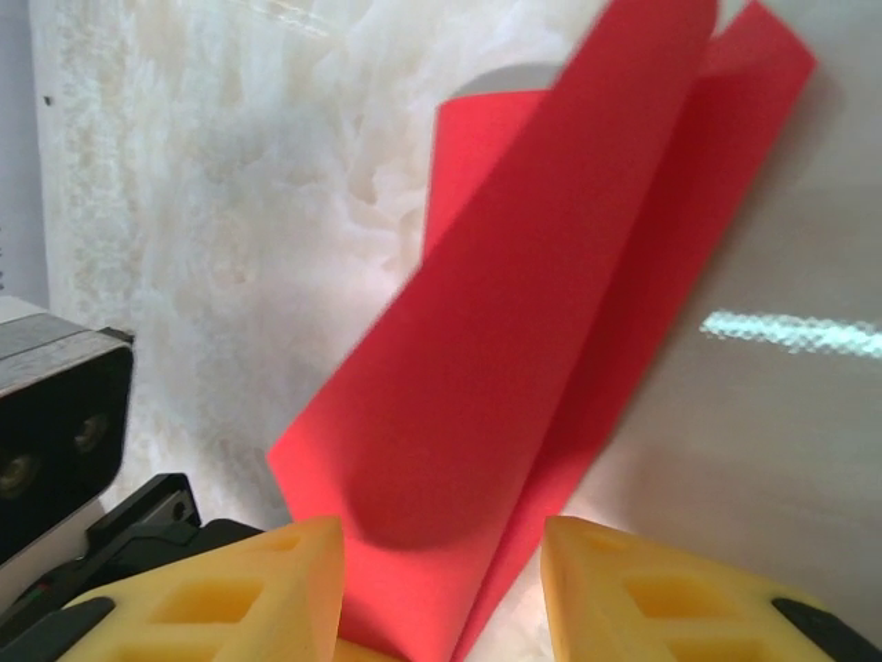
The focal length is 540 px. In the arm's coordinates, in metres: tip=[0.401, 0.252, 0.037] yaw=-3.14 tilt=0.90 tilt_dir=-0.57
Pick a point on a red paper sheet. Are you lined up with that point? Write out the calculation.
Red paper sheet: pixel (613, 166)
Going straight down, the gripper lands at: (494, 522)
Gap right in the image ≈ 0.026 m
Gap up in the image ≈ 0.061 m
Image right, in the arm's axes = (cos(yaw), sin(yaw)) = (cos(-3.14), sin(-3.14)) = (-1.000, -0.002)
Image up, in the arm's axes = (-sin(yaw), cos(yaw)) = (0.002, -1.000)
Move = gap right * image right + gap up * image up = 0.026 * (-1.000, -0.002) + 0.061 * (0.002, -1.000) = (-0.026, -0.061) m
Target = tip + move = (0.401, 0.252) + (-0.026, -0.061) = (0.375, 0.191) m
Length of the move = sqrt((-0.026)^2 + (-0.061)^2) = 0.066 m
Lined up (within 0.02 m)? 0.066 >= 0.02, so no
